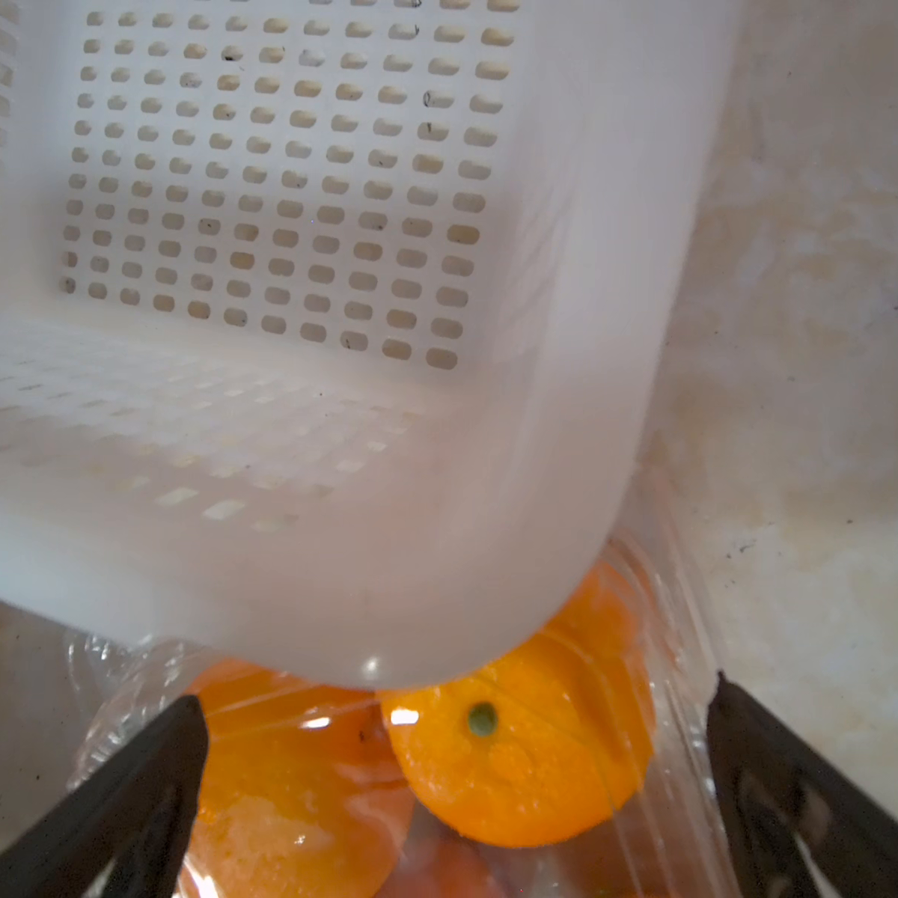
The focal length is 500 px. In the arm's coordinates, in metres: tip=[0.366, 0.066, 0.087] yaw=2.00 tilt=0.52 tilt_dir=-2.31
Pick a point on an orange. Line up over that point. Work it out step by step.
Orange: at (521, 746)
Going straight down, the gripper lands at: (469, 669)
Offset right in the picture ≈ 0.012 m
Offset up in the picture ≈ -0.017 m
Picture right, in the arm's axes = (cos(yaw), sin(yaw)) = (cos(2.00), sin(2.00)) = (-0.416, 0.909)
Picture up, in the arm's axes = (-sin(yaw), cos(yaw)) = (-0.909, -0.416)
Move = offset right * picture right + offset up * picture up = 0.012 * (-0.416, 0.909) + (-0.017) * (-0.909, -0.416) = (0.010, 0.018) m
Goal = tip + move = (0.366, 0.066) + (0.010, 0.018) = (0.376, 0.084) m
Distance to move = sqrt(0.010^2 + 0.018^2) = 0.021 m
Lined up already (within 0.02 m)? 0.021 >= 0.02, so no
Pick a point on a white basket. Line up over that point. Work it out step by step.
White basket: at (197, 301)
Going straight down, the gripper lands at: (469, 669)
Offset right in the picture ≈ -0.119 m
Offset up in the picture ≈ 0.103 m
Picture right, in the arm's axes = (cos(yaw), sin(yaw)) = (cos(2.00), sin(2.00)) = (-0.416, 0.909)
Picture up, in the arm's axes = (-sin(yaw), cos(yaw)) = (-0.909, -0.416)
Move = offset right * picture right + offset up * picture up = -0.119 * (-0.416, 0.909) + 0.103 * (-0.909, -0.416) = (-0.044, -0.151) m
Goal = tip + move = (0.366, 0.066) + (-0.044, -0.151) = (0.322, -0.085) m
Distance to move = sqrt((-0.044)^2 + (-0.151)^2) = 0.157 m
Lined up already (within 0.02 m)? 0.157 >= 0.02, so no
